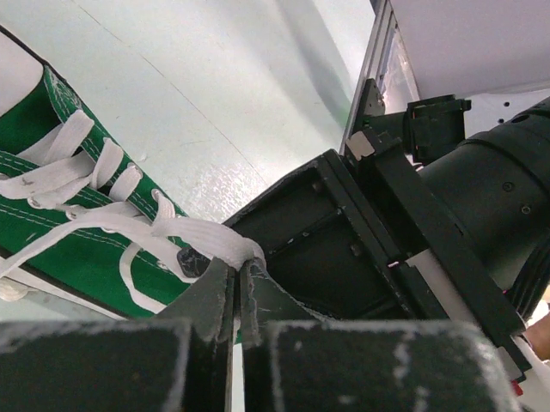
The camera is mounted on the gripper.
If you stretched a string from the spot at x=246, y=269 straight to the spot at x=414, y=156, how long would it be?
~0.448 m
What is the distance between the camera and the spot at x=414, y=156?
~0.506 m
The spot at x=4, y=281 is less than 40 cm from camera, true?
yes
